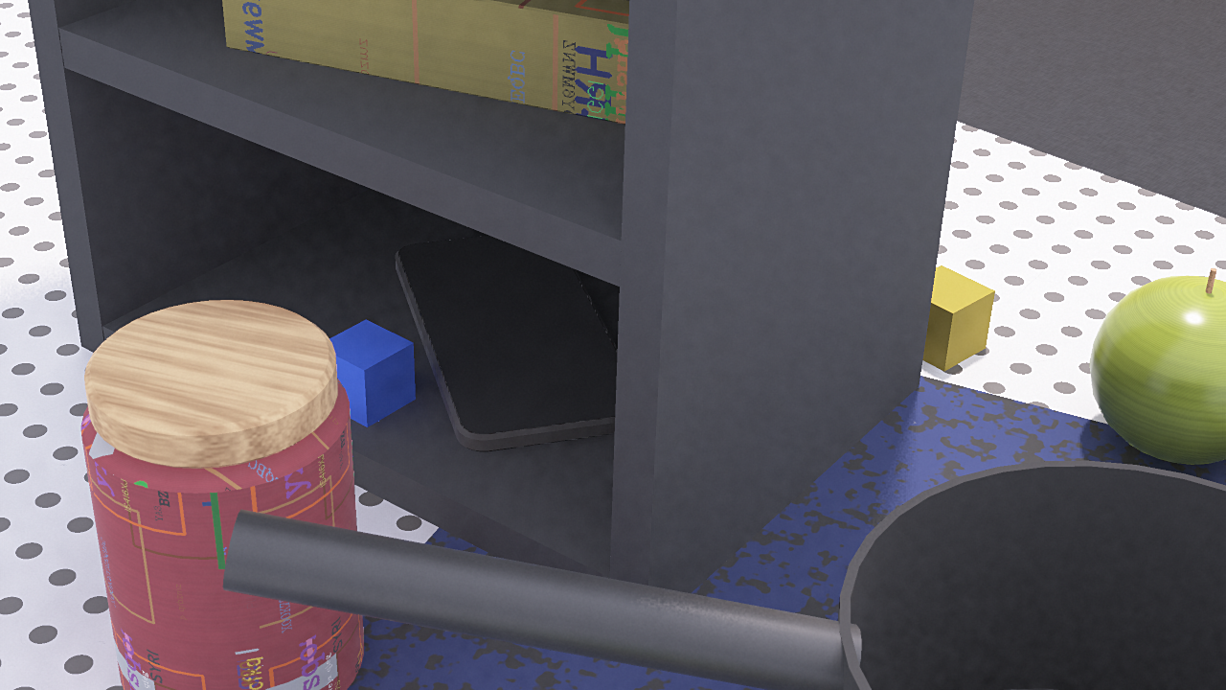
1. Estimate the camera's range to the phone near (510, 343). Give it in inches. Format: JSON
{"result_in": 29.1}
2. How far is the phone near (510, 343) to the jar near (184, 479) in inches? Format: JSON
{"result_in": 9.5}
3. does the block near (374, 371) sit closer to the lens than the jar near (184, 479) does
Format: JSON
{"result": false}
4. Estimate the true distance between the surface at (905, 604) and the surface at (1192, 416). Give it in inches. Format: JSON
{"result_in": 7.5}
